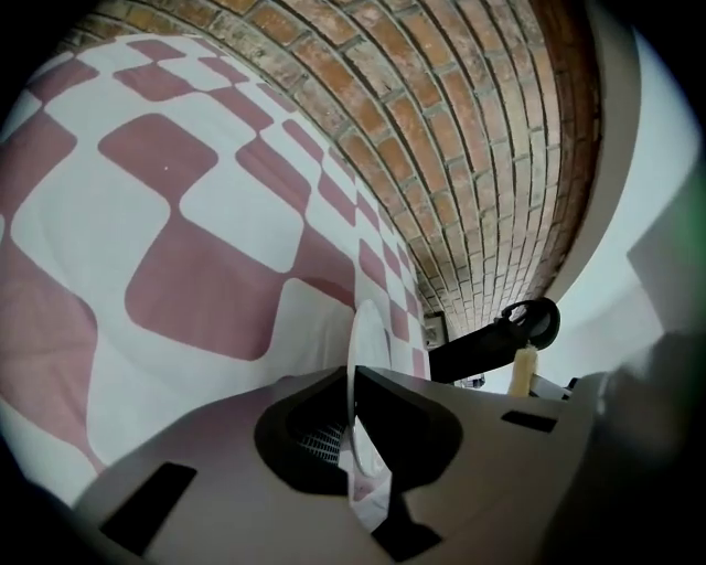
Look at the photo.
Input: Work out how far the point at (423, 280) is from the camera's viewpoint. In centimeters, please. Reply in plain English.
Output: Looks like 69.4 cm.
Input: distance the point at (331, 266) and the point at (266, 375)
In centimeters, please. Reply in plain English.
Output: Close to 11.9 cm.
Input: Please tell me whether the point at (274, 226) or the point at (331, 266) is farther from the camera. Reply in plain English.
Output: The point at (331, 266), I'd say.
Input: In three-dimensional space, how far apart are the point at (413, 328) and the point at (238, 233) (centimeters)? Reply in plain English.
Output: approx 34.5 cm
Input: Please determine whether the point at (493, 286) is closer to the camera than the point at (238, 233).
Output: no
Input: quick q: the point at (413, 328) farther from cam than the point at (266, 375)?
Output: yes
